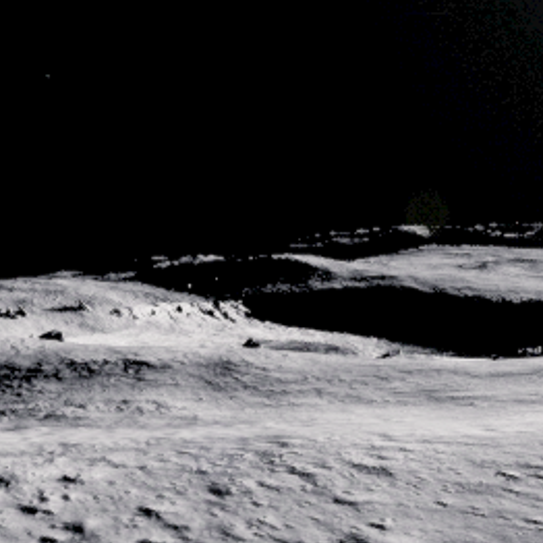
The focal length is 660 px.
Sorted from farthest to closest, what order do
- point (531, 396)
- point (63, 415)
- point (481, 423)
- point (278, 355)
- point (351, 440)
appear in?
point (278, 355)
point (63, 415)
point (531, 396)
point (481, 423)
point (351, 440)

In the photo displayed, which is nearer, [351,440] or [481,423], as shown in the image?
[351,440]

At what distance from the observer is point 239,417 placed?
4290 centimetres

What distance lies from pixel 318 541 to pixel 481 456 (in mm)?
8716

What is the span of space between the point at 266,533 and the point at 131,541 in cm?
286

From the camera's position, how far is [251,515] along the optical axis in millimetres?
15454

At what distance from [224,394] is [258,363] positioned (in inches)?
561

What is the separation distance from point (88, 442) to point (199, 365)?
39.3 metres

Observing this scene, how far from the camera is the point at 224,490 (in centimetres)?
1743

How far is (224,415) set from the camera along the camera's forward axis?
146 ft

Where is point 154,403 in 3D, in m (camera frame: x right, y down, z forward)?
(-8.77, 10.60, 51.67)

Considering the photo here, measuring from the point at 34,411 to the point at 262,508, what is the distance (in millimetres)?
39332

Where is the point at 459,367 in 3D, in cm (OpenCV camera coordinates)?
(1788, 955, 6056)

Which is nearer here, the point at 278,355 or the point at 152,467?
the point at 152,467

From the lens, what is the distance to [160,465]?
2072 cm

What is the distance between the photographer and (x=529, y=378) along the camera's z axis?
170 feet

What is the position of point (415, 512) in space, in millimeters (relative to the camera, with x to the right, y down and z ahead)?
(3440, 5811, 15006)

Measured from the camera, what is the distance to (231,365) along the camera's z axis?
66412 mm

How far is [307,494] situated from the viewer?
55.1 feet

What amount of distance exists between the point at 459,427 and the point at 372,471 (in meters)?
10.9

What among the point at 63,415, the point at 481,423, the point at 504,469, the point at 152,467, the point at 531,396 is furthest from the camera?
the point at 63,415

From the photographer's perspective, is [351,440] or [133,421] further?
[133,421]

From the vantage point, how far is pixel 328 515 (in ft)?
49.9
